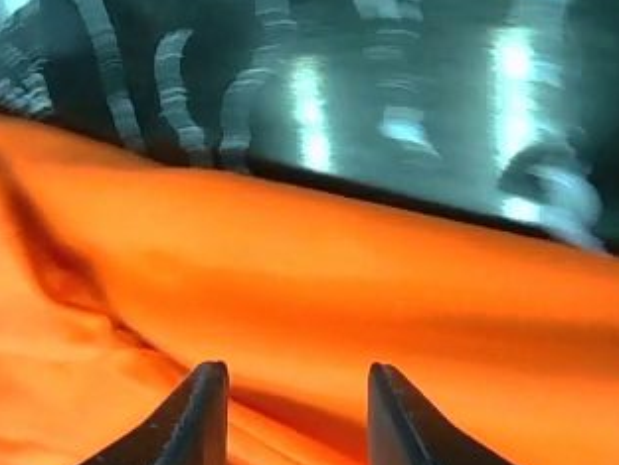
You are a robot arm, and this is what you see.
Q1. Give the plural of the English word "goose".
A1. Geese

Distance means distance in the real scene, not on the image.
Q2. Measure the straight-line distance from the spot at x=16, y=410 to the spot at x=546, y=36.
A2. 28.0 centimeters

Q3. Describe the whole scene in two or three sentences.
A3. A large piece of bright orange fabric with a few folds fills the lower part of the view, and two dark gripper fingers reach in over it from the bottom edge. Behind it is a dark, shiny, greenish surface with bright light reflections and blurry pale streaks. The picture looks slightly blurred.

Q4. How far into the scene is the spot at x=616, y=64, counting from the camera?
A4. 15.5 centimeters

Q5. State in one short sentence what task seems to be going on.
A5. The gripper seems to be getting ready to handle or fold a piece of soft material.

Q6. Give me the range from the camera to the point at x=455, y=329.
A6. 19.5 centimeters

Q7. Between the spot at x=564, y=101 and the spot at x=54, y=127, what's the distance?
A7. 17.1 centimeters

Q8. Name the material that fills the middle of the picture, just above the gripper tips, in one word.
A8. Fabric

